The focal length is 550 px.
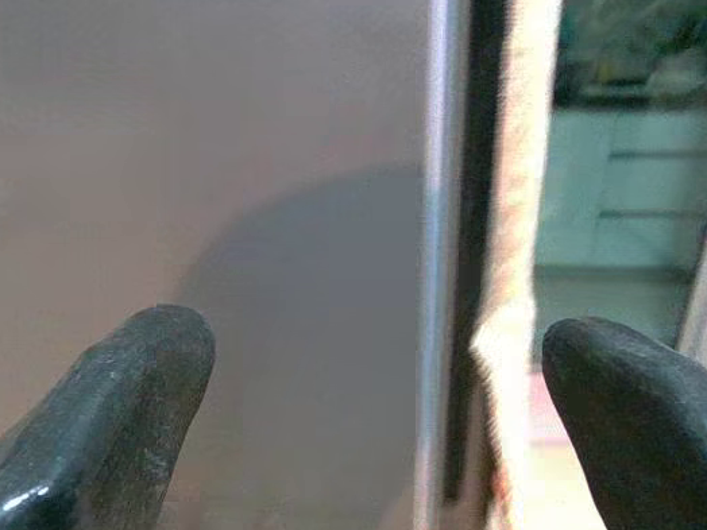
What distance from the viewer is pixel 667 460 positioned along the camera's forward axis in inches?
2.64

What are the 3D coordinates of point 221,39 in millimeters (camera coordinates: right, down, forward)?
(-46, -79, 193)

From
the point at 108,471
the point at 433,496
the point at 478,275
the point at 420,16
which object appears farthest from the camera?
the point at 433,496

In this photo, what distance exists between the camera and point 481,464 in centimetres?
26.0

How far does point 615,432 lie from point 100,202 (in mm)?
206

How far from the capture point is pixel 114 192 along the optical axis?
21.9 centimetres

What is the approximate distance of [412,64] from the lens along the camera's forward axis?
19.2 centimetres

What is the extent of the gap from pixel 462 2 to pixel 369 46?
0.109ft

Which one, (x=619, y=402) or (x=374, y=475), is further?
(x=374, y=475)

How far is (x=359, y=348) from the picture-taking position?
238 mm

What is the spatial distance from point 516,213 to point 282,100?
9.8 centimetres

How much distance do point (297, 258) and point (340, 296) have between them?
2.4cm

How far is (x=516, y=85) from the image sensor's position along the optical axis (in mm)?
195

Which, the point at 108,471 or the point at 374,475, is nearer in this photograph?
the point at 108,471

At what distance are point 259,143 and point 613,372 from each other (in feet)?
0.521

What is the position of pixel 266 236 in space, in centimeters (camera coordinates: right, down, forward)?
(-3.5, -1.1, 22.1)

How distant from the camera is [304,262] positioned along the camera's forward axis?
0.224m

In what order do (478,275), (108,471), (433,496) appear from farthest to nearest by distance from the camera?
1. (433,496)
2. (478,275)
3. (108,471)

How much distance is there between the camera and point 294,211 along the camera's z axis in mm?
216

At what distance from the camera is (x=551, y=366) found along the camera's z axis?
9.9 cm

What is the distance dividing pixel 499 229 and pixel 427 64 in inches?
2.69

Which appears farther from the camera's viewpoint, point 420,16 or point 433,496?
point 433,496

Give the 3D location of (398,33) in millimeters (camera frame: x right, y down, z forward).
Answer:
(15, -78, 188)
